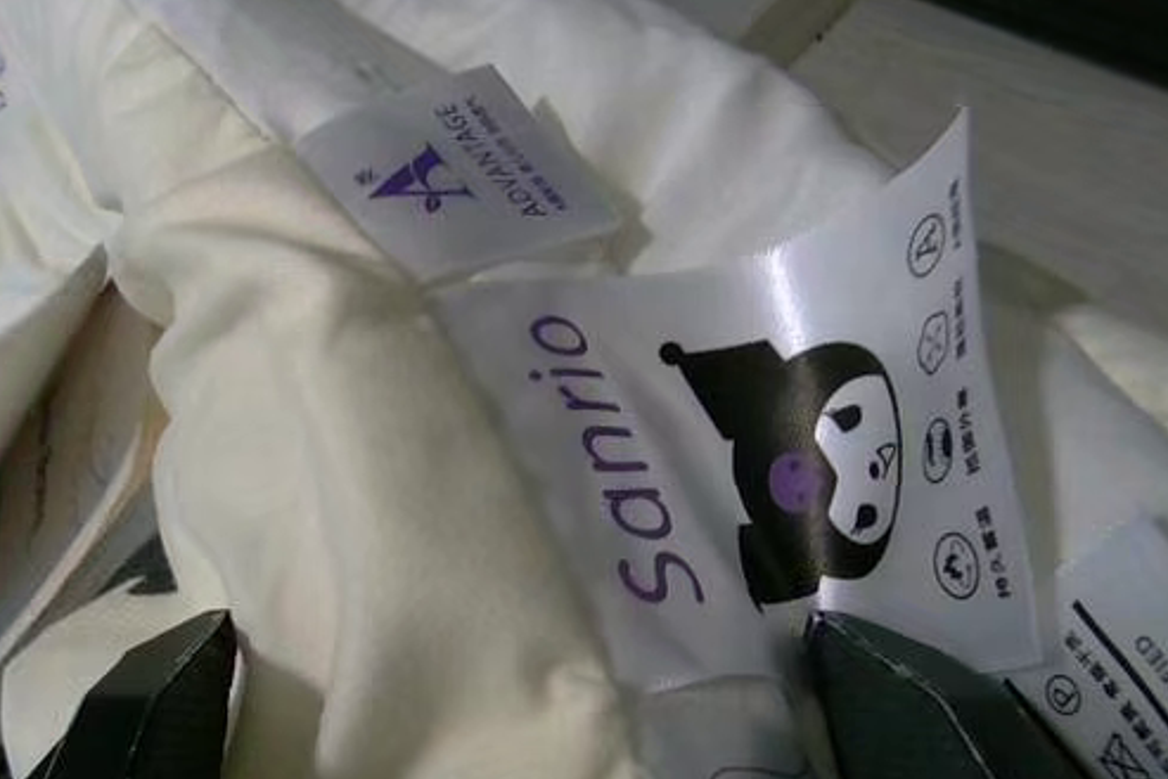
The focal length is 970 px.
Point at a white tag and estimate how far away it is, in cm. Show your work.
Position in the image: (749, 439)
Edges: (522, 457), (991, 391)
Span in pixels = sqrt((991 - 522)^2 + (457 - 391)^2) = 474 px
Real span ≈ 5.2 cm
Distance = focal length * real span / span in pixels = 970 * 5.2 / 474 = 10.6 cm
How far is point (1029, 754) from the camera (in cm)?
7.6
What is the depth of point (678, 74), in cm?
16.7
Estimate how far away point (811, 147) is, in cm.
15.1
